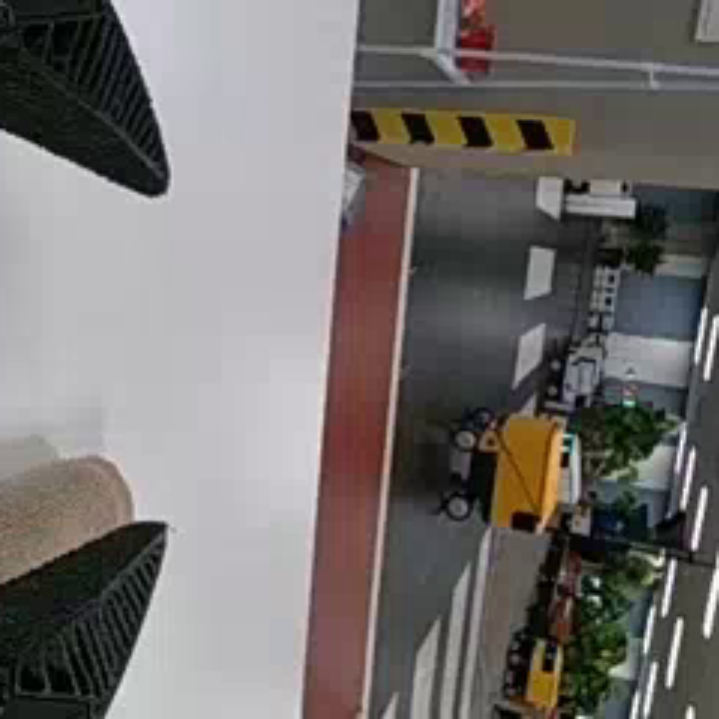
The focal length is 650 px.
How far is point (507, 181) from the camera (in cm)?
516.4
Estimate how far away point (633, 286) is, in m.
12.857
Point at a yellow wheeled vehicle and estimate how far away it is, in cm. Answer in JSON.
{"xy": [507, 477], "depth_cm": 435.8}
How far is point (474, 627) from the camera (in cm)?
636.4
